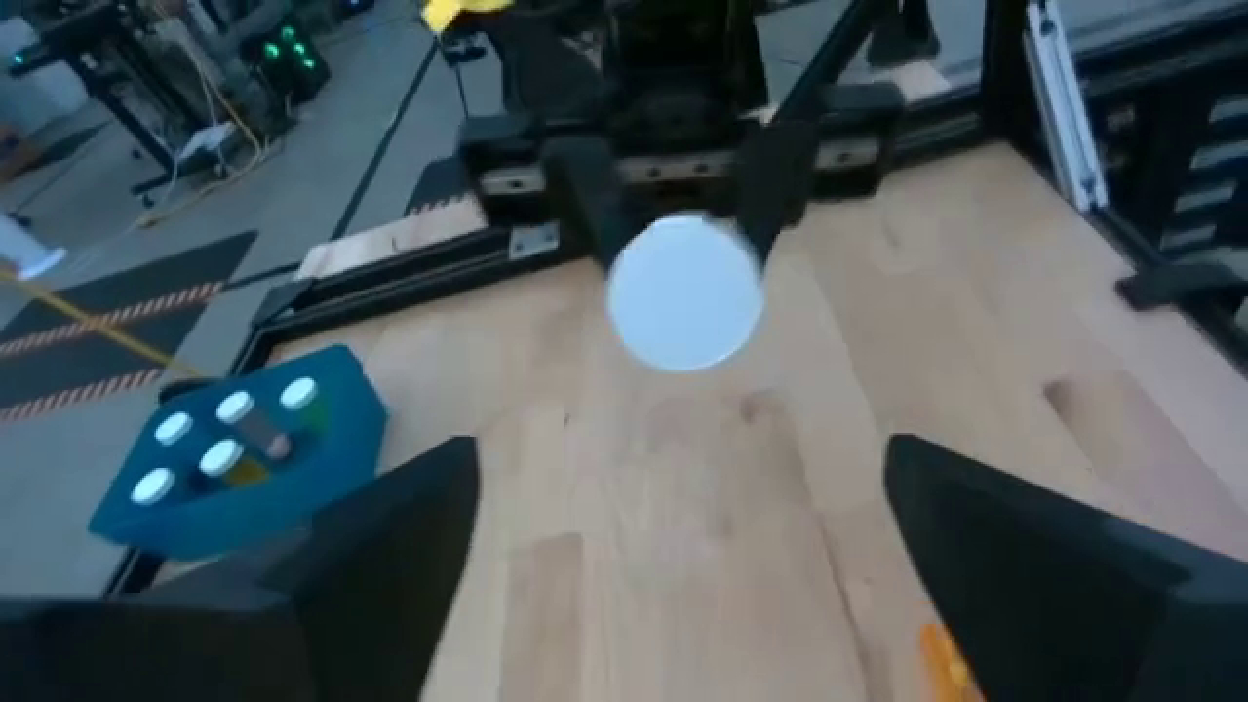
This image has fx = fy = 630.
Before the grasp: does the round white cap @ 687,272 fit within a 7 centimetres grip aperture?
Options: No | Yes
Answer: Yes
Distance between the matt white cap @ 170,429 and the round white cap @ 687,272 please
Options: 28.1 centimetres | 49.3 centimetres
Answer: 49.3 centimetres
